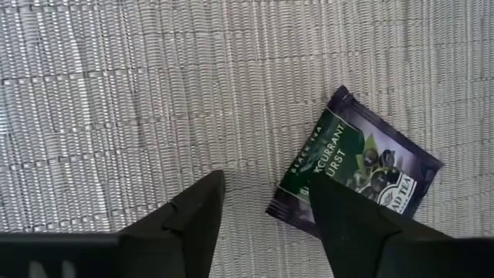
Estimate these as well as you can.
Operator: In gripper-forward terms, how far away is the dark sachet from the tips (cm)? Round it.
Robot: 1cm
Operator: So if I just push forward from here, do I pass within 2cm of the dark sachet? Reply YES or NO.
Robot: NO
